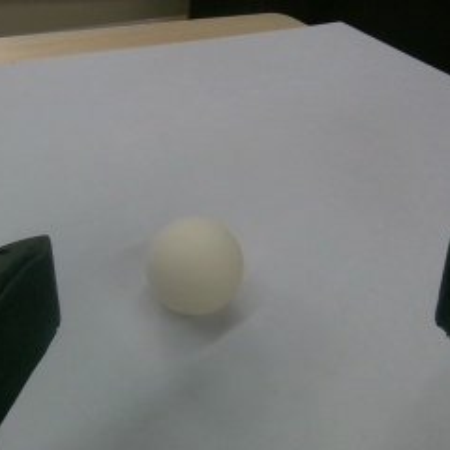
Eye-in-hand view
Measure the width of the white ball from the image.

3.8cm

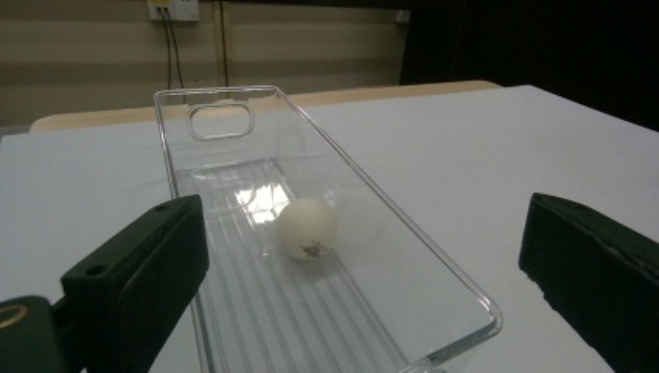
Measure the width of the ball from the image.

3.9cm

